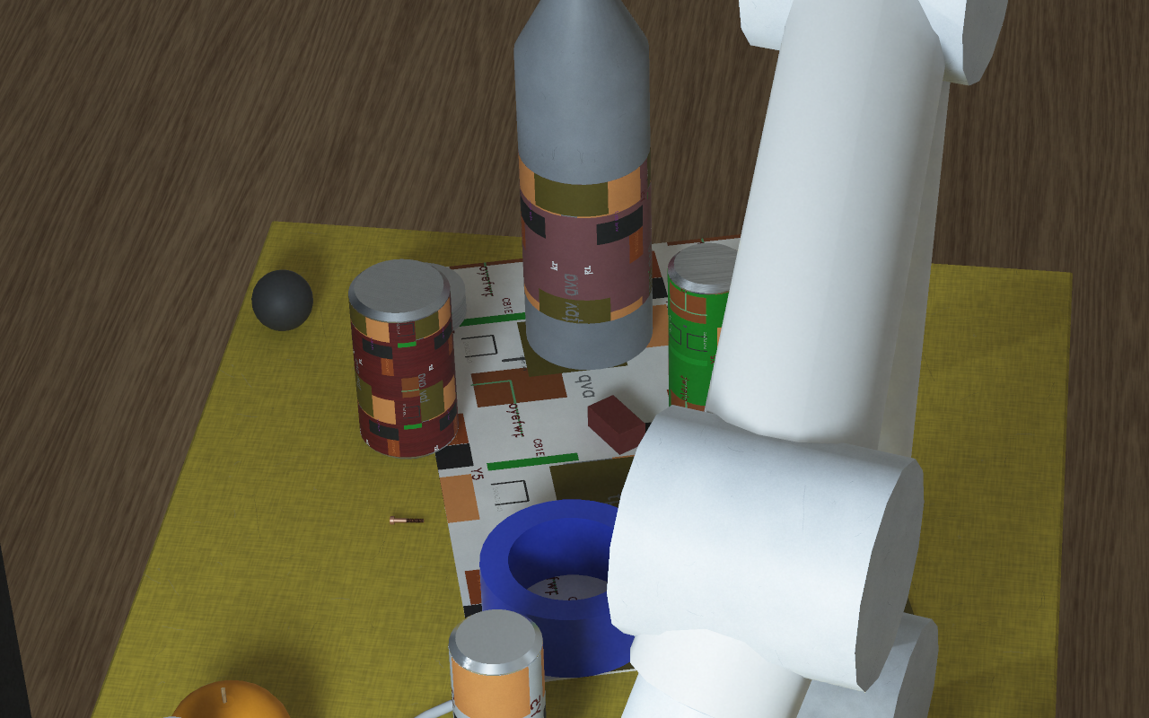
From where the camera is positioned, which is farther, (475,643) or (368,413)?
(368,413)

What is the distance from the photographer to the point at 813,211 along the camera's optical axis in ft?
4.925

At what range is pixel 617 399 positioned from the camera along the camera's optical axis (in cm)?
216.9

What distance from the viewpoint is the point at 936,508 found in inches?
82.84

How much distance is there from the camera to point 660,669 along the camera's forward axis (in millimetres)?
1442

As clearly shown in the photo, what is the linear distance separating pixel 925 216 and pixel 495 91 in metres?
2.569

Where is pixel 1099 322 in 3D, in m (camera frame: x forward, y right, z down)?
(3.792, 0.612, -0.042)

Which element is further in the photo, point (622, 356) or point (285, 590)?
point (622, 356)

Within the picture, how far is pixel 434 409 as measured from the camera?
2.130m

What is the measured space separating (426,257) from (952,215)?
5.679ft

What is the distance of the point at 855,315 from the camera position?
4.848 ft

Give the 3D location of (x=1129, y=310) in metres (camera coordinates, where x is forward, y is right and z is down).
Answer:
(3.808, 0.650, -0.056)

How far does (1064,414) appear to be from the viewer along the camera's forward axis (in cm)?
217.6

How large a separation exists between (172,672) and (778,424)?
2.210 ft

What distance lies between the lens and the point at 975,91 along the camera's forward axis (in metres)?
4.177

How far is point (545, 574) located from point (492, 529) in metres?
0.060
